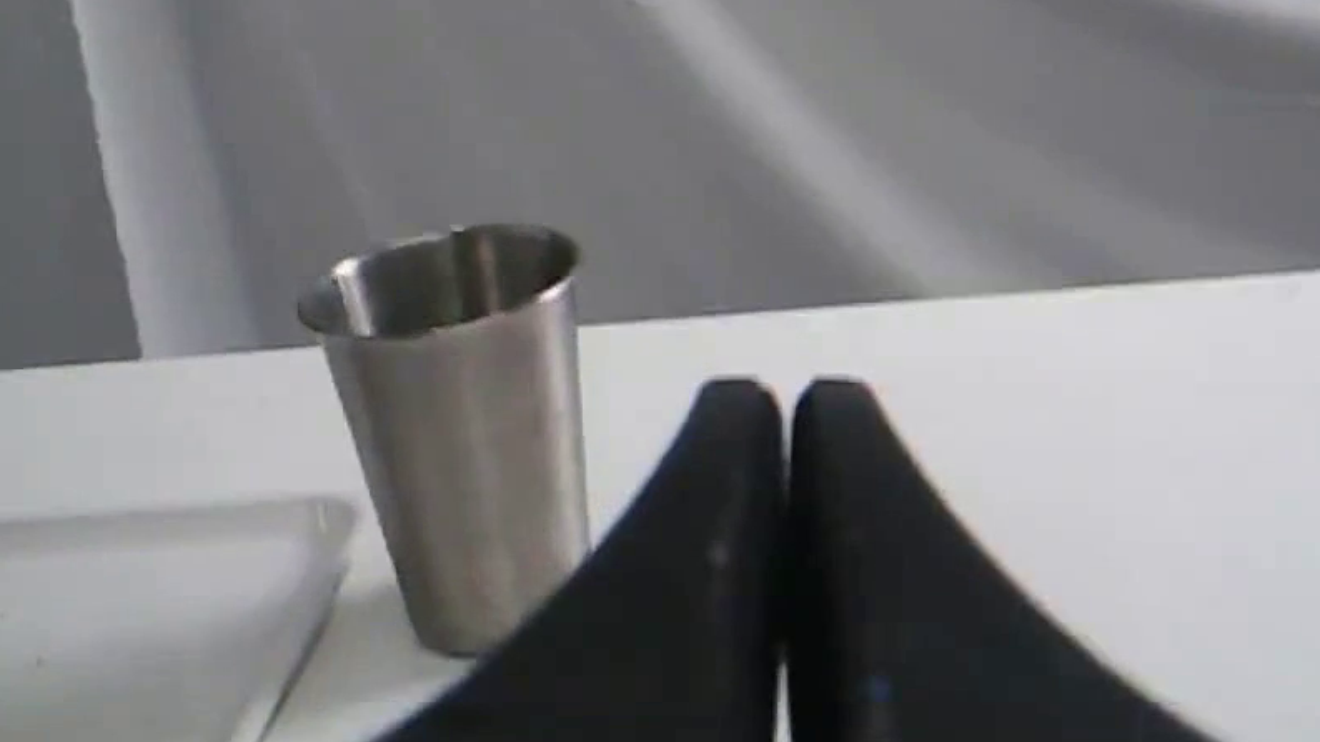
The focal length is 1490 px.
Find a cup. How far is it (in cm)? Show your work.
Location: (458, 425)
Edge pixels: (365, 474), (580, 397)
Size in the image = √((580 - 365)² + (474 - 397)²) = 228 px
True size ≈ 7.1 cm
Depth = focal length × true size / size in the image = 1490 × 7.1 / 228 = 46.4 cm
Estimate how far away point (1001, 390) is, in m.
0.64
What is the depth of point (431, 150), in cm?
125.6
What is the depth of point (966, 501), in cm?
55.9
